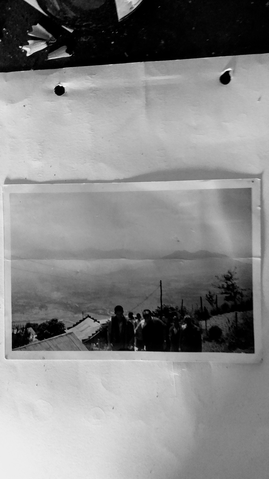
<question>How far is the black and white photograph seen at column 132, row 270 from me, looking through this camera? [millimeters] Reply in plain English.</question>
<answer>The black and white photograph seen at column 132, row 270 appears at a camera distance of 166 mm.</answer>
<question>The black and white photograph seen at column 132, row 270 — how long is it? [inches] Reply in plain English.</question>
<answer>The maximum extent of the black and white photograph seen at column 132, row 270 is roughly 4.8 in.</answer>
